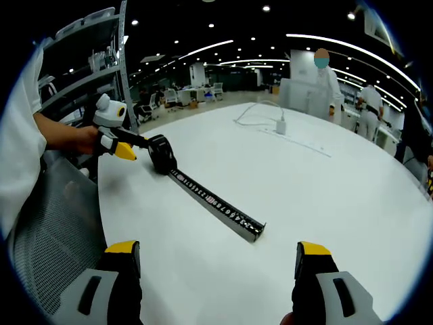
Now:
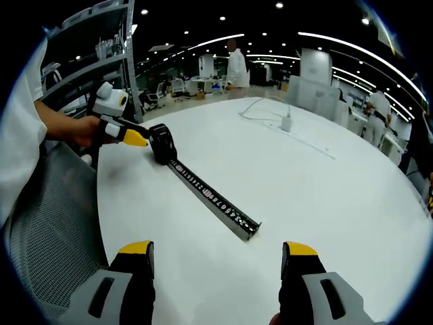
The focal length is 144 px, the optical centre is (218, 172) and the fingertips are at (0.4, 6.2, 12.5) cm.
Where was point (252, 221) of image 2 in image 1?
[257, 223]
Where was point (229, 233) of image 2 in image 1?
[234, 236]
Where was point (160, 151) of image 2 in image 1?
[159, 161]
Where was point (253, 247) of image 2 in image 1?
[259, 248]
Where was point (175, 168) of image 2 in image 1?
[176, 178]
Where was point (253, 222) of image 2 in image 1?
[258, 223]
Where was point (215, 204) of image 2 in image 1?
[219, 209]
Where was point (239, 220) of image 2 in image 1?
[244, 223]
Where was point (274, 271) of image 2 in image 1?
[282, 270]
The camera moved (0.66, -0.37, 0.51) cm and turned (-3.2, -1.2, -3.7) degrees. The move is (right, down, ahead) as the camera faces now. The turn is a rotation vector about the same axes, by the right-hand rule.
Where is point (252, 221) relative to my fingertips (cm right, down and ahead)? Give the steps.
In image 1: (257, 223)
Lens distortion: small
Without the rotation = (257, 223) rotated by (3.2, 1.2, 3.7) degrees = (256, 217)
Shift in x = 256 − 252 = 4 px, too small to triangulate
Depth ≈ 18.9 cm
Right of the camera ≈ 4.9 cm
Down from the camera ≈ 6.9 cm
From the fingertips = (right, down, depth) − fingertips = (4.9, 6.9, 18.9) − (0.4, 6.2, 12.5) = (4.5, 0.7, 6.4) cm
Is that point where the fingertips would close? no
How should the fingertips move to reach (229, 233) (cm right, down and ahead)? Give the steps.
In image 1: (234, 236)
Lens distortion: small
Without the rotation = (234, 236) rotated by (3.2, 1.2, 3.7) degrees = (233, 228)
Shift in y = 228 − 233 = -5 px, too small to triangulate
Depth ≈ 19.0 cm
Right of the camera ≈ 1.5 cm
Down from the camera ≈ 8.6 cm
From the fingertips = (right, down, depth) − fingertips = (1.5, 8.6, 19.0) − (0.4, 6.2, 12.5) = (1.1, 2.4, 6.5) cm
Is that point where the fingertips would close? no
